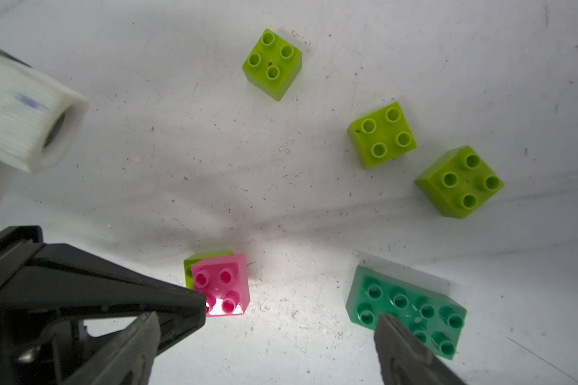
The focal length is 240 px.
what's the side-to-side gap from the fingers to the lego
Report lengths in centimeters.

Roughly 3.2 cm to the left.

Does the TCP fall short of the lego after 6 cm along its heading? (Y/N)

N

